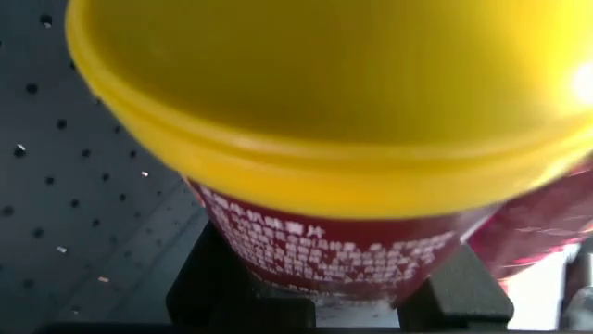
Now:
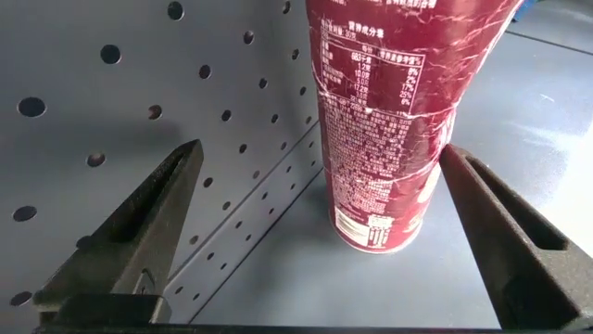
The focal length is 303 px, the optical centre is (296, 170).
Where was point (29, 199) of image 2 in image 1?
[15, 195]
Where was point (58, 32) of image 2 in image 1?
[42, 111]
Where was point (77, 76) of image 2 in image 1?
[48, 130]
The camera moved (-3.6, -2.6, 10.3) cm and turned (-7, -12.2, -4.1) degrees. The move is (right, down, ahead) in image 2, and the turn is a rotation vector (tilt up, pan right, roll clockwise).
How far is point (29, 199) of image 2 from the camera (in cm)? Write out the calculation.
In image 1: (15, 195)
Lens distortion: small
Corrected for the turn = (15, 195) rotated by (7, 12.2, 4.1) degrees = (117, 142)
Disparity in x = 117 − 29 = 88 px
Pixels from centre = 117 − 296 = -179 px
Depth = (focal length × move right − pixels from centre × move ahead) ÷ disparity = (303 × (-3.6) − (-179) × 10.3) ÷ 88 = (-1090.8 − (-1843.7)) ÷ 88 = 752.9 ÷ 88 = 8.6 cm
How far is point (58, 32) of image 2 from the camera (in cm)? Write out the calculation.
In image 1: (42, 111)
Lens distortion: small
Corrected for the turn = (42, 111) rotated by (7, 12.2, 4.1) degrees = (136, 68)
Disparity in x = 136 − 58 = 78 px
Pixels from centre = 136 − 296 = -160 px
Depth = (focal length × move right − pixels from centre × move ahead) ÷ disparity = (303 × (-3.6) − (-160) × 10.3) ÷ 78 = (-1090.8 − (-1648)) ÷ 78 = 557.2 ÷ 78 = 7.1 cm
